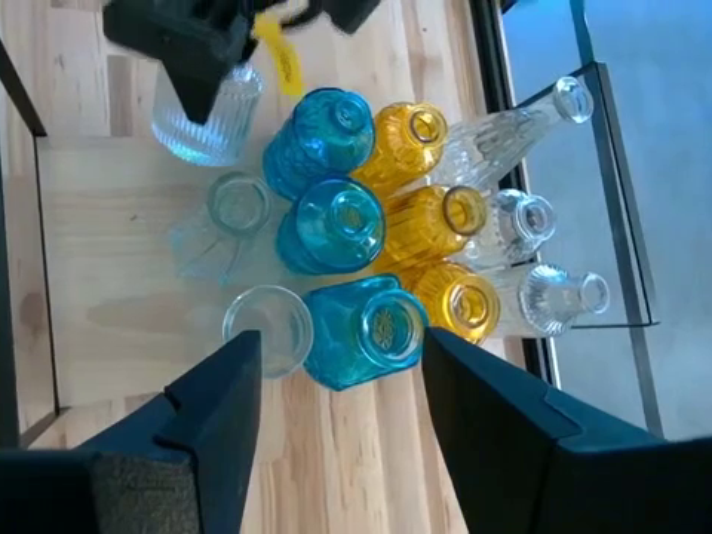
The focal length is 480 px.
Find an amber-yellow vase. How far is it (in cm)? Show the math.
Location: (435, 215)
Endpoints: (416, 190), (436, 262)
Apparent size = sqrt((436 - 416)**2 + (262 - 190)**2) = 75 px
Physical size ~ 5.4 cm
Distance from the camera = focal length * physical size / apparent size = 480 * 5.4 / 75 = 34.6 cm
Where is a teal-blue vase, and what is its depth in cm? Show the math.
Location: (370, 318)
Endpoints: (352, 282), (374, 379)
Apparent size = sqrt((374 - 352)**2 + (379 - 282)**2) = 99 px
Physical size ~ 6.0 cm
Distance from the camera = focal length * physical size / apparent size = 480 * 6.0 / 99 = 29.1 cm
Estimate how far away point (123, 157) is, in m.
0.371
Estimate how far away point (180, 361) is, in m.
0.362
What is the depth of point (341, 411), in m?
0.446
